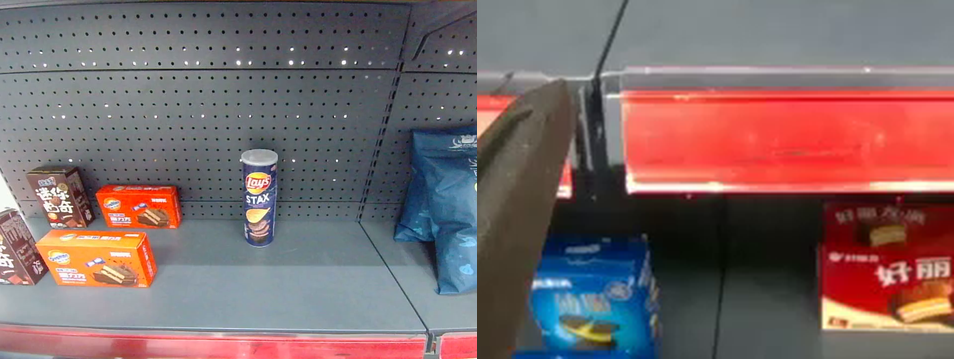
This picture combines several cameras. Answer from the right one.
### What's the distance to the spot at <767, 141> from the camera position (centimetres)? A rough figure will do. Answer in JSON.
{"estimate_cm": 28}

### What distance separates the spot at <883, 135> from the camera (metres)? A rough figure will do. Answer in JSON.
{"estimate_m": 0.28}

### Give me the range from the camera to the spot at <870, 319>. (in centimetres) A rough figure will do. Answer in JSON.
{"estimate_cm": 67}

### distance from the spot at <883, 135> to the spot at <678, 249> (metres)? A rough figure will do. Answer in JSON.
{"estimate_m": 0.50}

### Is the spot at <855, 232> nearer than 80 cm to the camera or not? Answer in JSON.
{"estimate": true}

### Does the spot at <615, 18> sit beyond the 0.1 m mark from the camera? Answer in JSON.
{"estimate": true}

